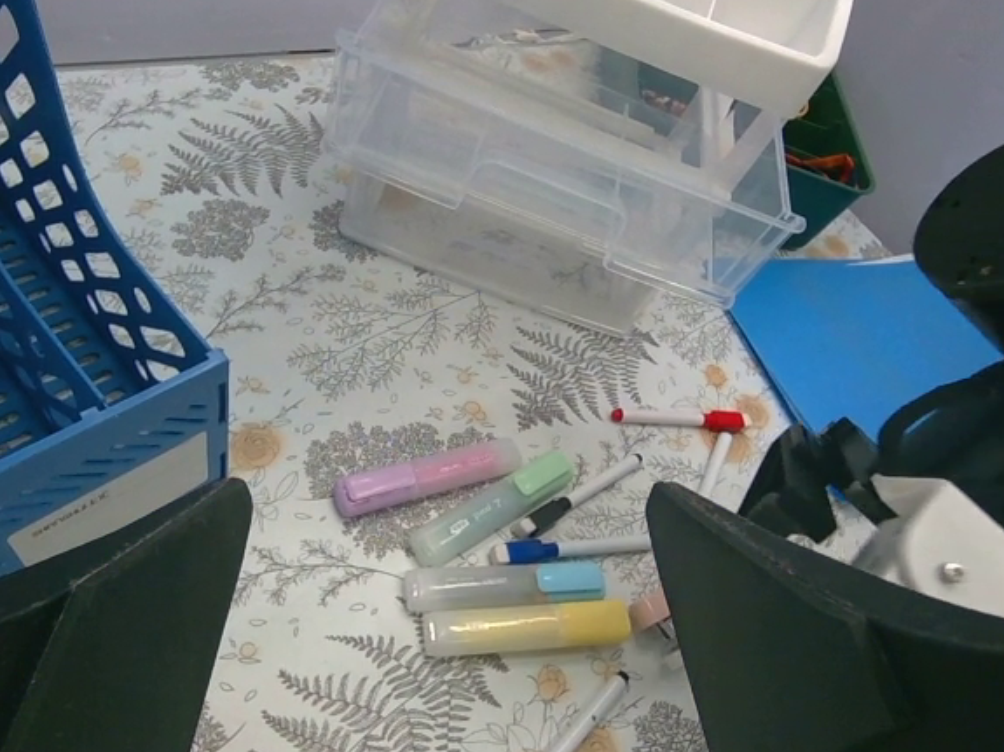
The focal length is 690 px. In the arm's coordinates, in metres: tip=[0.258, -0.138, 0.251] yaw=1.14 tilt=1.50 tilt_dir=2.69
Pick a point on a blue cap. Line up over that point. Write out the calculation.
Blue cap: at (575, 580)
Spot straight below the gripper: (315, 715)
Gap right in the picture ≈ 0.135 m
Gap up in the picture ≈ 0.077 m
Picture right, in the arm's axes = (cos(yaw), sin(yaw)) = (cos(1.14), sin(1.14)) = (0.418, 0.909)
Picture up, in the arm's axes = (-sin(yaw), cos(yaw)) = (-0.909, 0.418)
Move = gap right × picture right + gap up × picture up = 0.135 × (0.418, 0.909) + 0.077 × (-0.909, 0.418) = (-0.014, 0.155) m
New position = tip + move = (0.258, -0.138) + (-0.014, 0.155) = (0.244, 0.017) m
Length of the move = √((-0.014)² + 0.155²) = 0.156 m
Lined up before the move (within 0.02 m)? 0.156 ≥ 0.02, so no
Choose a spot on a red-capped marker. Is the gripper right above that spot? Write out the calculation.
Red-capped marker: at (722, 419)
Spot straight below the gripper: (315, 715)
Gap right in the picture ≈ 0.264 m
Gap up in the picture ≈ 0.215 m
Picture right, in the arm's axes = (cos(yaw), sin(yaw)) = (cos(1.14), sin(1.14)) = (0.418, 0.909)
Picture up, in the arm's axes = (-sin(yaw), cos(yaw)) = (-0.909, 0.418)
Move = gap right × picture right + gap up × picture up = 0.264 × (0.418, 0.909) + 0.215 × (-0.909, 0.418) = (-0.085, 0.330) m
New position = tip + move = (0.258, -0.138) + (-0.085, 0.330) = (0.173, 0.192) m
Length of the move = √((-0.085)² + 0.330²) = 0.341 m
Lined up (within 0.02 m)? 0.341 ≥ 0.02, so no
